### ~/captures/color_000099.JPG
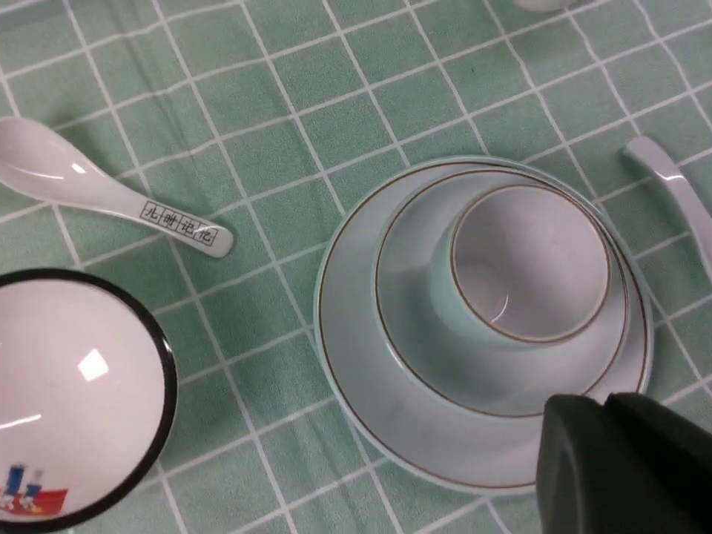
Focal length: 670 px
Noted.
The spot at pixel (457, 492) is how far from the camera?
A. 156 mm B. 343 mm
B
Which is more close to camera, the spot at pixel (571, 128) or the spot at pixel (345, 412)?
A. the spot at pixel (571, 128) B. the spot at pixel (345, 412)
B
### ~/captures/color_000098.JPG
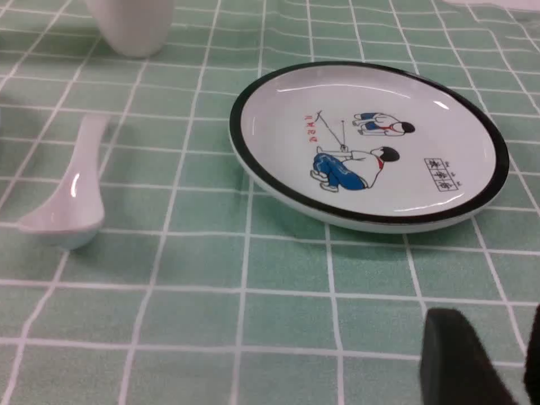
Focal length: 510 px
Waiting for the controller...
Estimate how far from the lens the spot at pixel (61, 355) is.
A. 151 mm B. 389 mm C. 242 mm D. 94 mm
C
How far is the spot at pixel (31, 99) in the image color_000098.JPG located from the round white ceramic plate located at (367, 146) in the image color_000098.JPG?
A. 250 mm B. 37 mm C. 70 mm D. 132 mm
A
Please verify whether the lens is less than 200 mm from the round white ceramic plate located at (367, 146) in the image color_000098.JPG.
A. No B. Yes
A
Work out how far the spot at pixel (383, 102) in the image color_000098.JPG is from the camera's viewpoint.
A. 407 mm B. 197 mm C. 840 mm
A
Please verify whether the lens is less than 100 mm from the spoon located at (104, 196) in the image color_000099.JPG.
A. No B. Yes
A
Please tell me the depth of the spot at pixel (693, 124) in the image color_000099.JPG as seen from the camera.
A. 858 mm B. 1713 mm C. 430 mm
C
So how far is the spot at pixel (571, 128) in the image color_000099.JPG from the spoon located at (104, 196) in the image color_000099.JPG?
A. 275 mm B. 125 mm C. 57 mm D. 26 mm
A
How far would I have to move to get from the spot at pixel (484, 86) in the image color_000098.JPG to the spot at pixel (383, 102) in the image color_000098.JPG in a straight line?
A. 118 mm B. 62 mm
A
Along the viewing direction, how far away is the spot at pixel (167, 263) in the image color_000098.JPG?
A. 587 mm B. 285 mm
B
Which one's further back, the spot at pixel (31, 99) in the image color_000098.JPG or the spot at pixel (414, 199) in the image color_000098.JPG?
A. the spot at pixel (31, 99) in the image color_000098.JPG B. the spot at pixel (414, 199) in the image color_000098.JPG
A
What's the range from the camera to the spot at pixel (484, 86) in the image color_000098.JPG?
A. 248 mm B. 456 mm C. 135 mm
B
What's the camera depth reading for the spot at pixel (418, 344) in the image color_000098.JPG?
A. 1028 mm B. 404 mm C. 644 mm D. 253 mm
D
